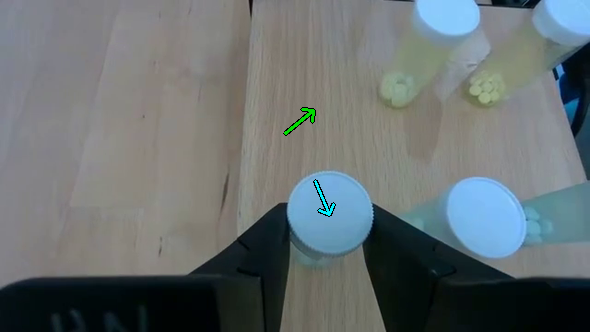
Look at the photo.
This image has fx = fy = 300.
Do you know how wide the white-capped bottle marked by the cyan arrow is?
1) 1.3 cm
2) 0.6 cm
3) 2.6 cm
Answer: 3) 2.6 cm
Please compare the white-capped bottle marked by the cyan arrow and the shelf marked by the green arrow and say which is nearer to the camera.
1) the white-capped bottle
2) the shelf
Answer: 1) the white-capped bottle
